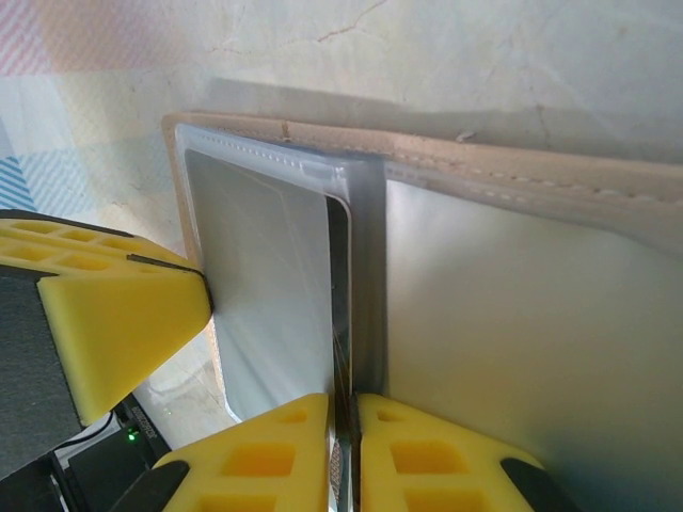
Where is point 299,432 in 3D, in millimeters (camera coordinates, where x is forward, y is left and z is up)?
(72, 6, -30)

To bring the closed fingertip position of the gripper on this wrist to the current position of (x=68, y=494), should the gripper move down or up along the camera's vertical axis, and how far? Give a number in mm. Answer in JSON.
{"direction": "down", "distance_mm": 159}

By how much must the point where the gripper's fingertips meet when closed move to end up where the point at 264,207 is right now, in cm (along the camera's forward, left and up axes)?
(0.1, 1.8, 4.6)

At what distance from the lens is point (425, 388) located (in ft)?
0.268

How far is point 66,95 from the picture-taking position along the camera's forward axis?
21.1cm

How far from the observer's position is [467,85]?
56 mm

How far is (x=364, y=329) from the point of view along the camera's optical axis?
0.084 meters

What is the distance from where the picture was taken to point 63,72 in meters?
0.200

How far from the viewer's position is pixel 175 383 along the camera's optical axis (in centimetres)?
25.3

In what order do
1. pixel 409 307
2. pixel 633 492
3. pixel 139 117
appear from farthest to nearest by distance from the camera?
pixel 139 117
pixel 409 307
pixel 633 492

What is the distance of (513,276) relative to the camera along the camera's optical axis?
61mm

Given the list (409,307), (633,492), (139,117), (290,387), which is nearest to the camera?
(633,492)

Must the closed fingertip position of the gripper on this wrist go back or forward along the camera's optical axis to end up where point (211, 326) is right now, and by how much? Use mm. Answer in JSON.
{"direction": "forward", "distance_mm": 60}

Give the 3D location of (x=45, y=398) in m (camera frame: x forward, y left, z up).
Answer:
(0.092, 0.064, -0.031)

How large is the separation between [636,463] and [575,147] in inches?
1.71

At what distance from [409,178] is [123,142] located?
0.147 metres

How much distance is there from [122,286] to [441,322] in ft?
0.241

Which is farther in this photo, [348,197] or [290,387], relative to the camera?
[290,387]

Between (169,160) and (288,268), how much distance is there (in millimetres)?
72

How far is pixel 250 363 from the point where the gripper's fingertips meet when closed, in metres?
0.045

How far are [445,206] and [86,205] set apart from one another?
268 millimetres

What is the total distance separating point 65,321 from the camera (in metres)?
0.089

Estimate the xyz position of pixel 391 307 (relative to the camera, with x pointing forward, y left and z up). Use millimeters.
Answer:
(81, -11, -10)

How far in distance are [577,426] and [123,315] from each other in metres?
0.095

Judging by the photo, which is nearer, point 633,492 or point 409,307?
point 633,492

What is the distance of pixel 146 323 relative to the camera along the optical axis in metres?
0.105

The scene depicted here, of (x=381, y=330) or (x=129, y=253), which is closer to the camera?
(x=381, y=330)
